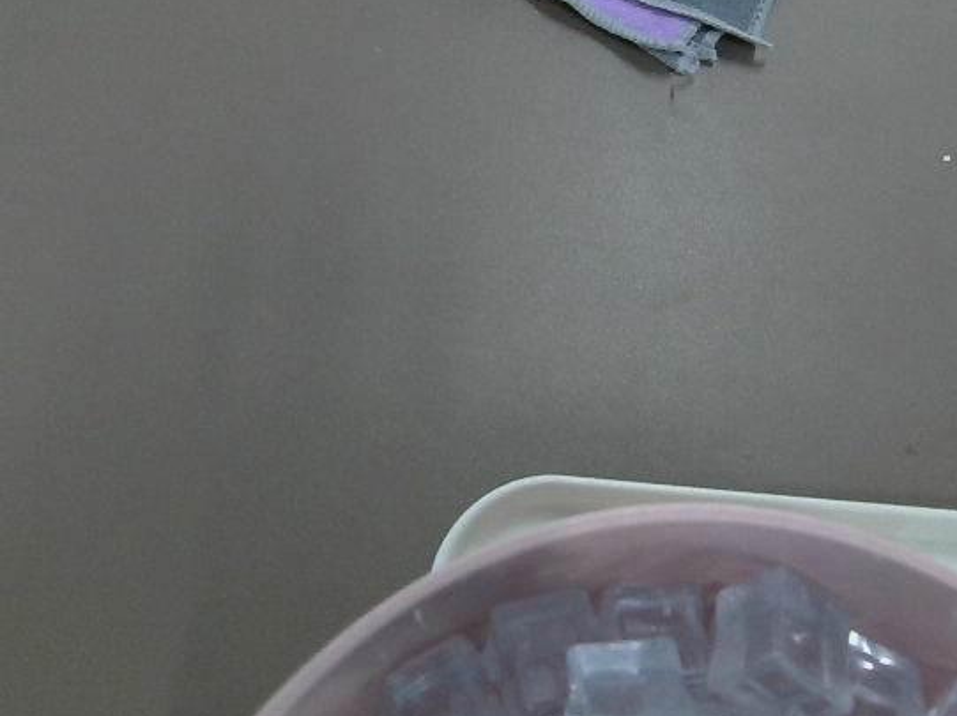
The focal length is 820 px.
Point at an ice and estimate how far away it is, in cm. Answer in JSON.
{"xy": [630, 704], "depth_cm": 15.1}
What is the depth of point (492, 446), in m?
0.26
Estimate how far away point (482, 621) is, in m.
0.17
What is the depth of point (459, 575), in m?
0.18
